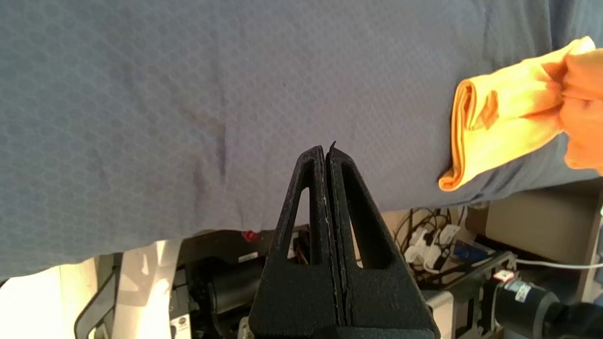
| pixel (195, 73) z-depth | 21.0 cm |
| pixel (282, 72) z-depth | 24.9 cm |
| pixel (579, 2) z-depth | 45.0 cm |
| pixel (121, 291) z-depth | 54.0 cm |
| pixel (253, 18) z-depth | 22.5 cm |
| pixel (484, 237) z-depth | 137.4 cm |
